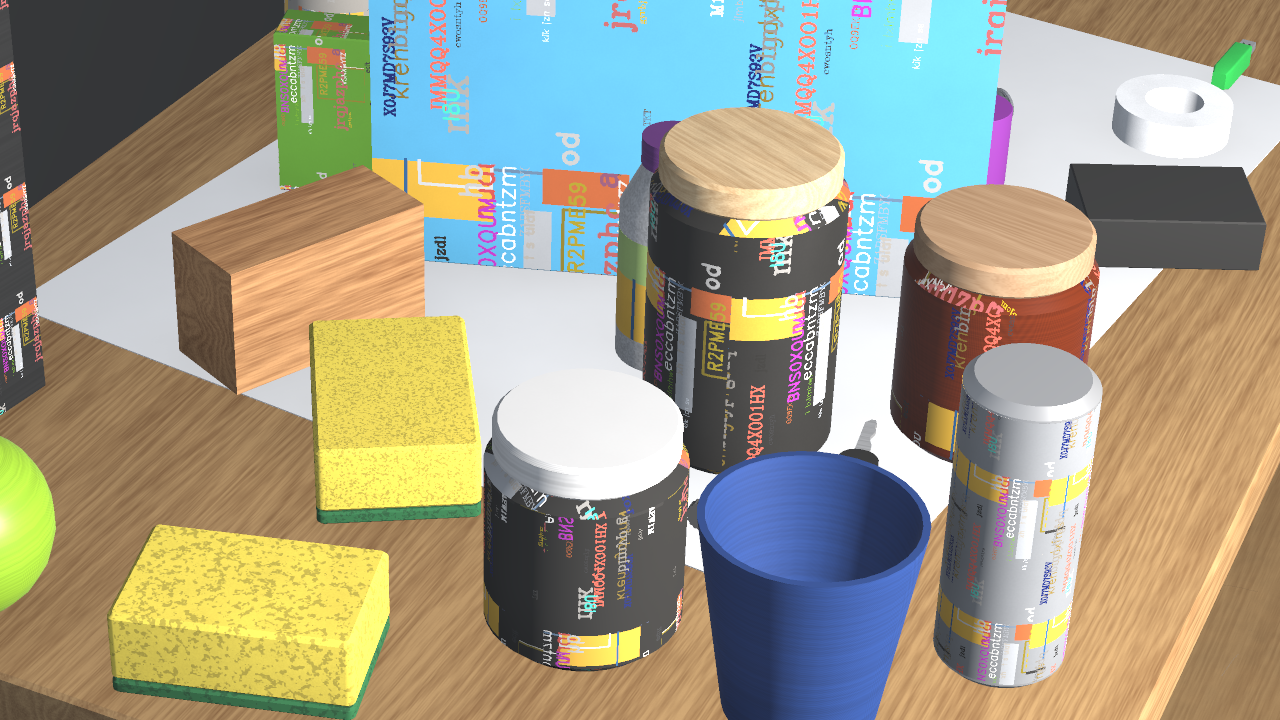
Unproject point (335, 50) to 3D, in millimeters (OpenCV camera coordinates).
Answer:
(-152, -155, 1376)

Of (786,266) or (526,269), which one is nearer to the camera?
(786,266)

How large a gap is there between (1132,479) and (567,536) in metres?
0.300

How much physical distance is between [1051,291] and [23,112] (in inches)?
30.62

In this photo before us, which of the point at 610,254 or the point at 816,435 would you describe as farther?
the point at 610,254

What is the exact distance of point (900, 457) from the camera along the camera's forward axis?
1.232 m

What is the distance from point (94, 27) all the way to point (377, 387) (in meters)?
0.644

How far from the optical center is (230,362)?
4.108 feet

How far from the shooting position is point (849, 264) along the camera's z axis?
1.343 m

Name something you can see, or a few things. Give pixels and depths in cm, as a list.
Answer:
- sponge (394, 420): 117.7 cm
- cup (804, 624): 101.3 cm

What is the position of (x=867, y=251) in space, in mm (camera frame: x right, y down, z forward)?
(111, -53, 1338)

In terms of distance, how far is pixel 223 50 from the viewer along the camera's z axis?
191.2 centimetres

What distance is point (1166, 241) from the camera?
137.5cm

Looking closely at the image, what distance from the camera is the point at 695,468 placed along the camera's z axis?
3.992 feet

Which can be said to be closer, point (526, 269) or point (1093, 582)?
point (1093, 582)

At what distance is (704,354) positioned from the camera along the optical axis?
3.868 ft

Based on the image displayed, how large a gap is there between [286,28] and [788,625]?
0.507 m

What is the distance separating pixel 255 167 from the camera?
144.3 cm
